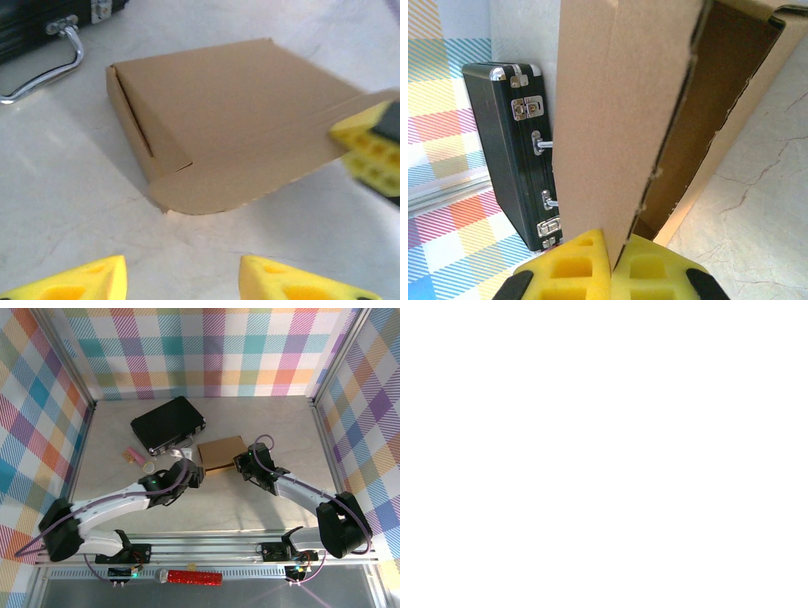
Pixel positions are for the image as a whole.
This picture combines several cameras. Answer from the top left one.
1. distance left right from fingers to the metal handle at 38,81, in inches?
left by 5 in
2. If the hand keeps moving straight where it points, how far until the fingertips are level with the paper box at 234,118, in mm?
140 mm
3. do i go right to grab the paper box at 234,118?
yes
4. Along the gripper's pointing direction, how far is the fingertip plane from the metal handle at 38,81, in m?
0.20 m
